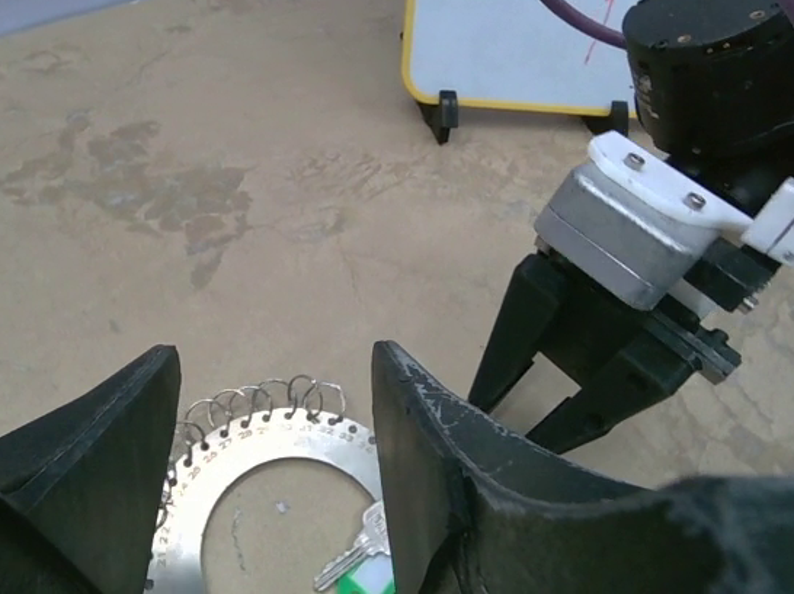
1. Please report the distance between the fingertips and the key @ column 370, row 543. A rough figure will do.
18 centimeters
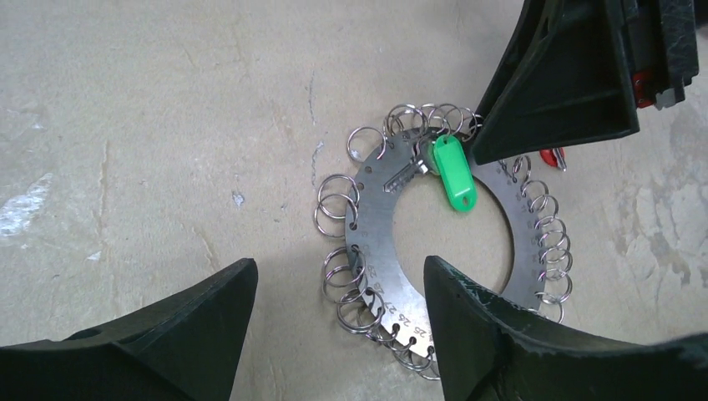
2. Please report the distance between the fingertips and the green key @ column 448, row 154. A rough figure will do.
11 centimeters
